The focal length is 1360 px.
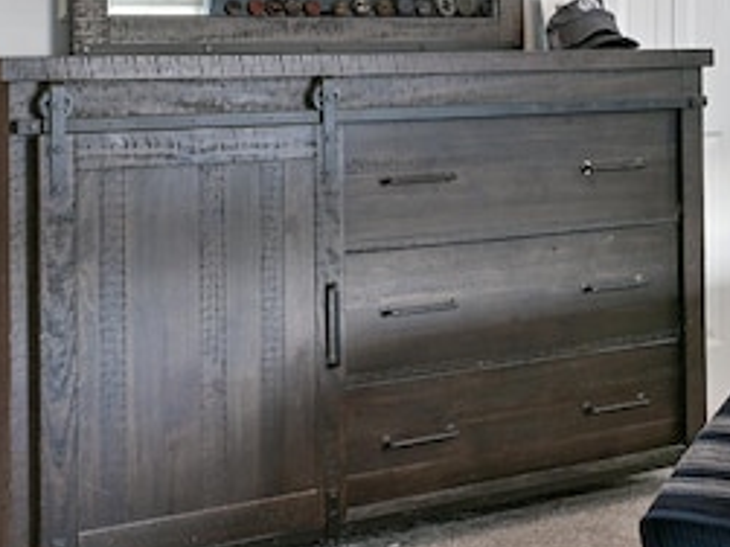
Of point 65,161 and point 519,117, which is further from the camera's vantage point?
point 519,117

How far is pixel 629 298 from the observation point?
129 inches

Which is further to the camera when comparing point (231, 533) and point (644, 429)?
point (644, 429)

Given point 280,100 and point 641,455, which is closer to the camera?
point 280,100

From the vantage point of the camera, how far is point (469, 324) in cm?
306

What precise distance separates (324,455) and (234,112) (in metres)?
0.75

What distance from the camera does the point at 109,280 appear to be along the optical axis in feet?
8.81

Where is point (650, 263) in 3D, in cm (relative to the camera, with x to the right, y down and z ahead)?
(69, -3, 330)

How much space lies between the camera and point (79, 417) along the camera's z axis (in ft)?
8.80

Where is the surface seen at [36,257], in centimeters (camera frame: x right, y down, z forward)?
(-62, -3, 262)

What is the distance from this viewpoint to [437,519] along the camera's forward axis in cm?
321

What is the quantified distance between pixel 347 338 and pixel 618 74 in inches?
36.2

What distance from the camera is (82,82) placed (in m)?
2.58

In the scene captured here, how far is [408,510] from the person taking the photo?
3022 millimetres

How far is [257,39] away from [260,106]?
0.43 metres

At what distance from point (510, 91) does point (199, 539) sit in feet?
3.84

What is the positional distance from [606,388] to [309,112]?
1019 millimetres

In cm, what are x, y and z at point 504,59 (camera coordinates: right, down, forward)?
(31, -48, 300)

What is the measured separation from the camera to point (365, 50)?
10.8ft

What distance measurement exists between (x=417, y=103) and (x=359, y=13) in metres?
0.47

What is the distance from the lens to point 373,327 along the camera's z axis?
2.95 metres
